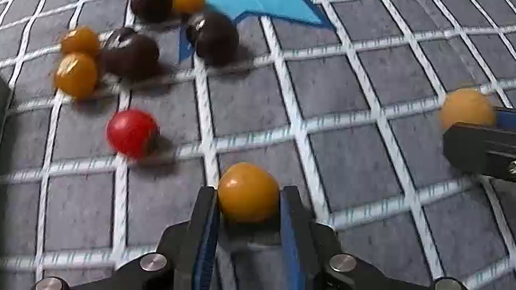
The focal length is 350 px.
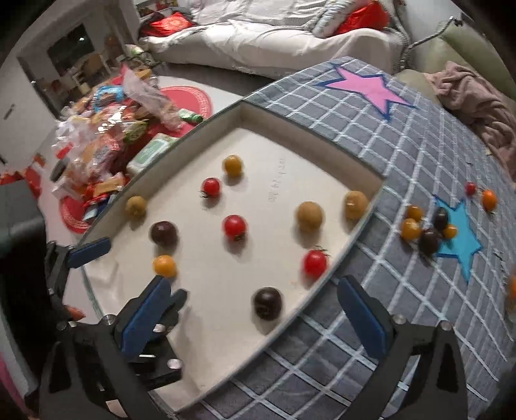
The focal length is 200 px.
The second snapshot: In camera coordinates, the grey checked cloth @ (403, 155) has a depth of 0.209 m.
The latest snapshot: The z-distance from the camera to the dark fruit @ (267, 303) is 0.141 m.
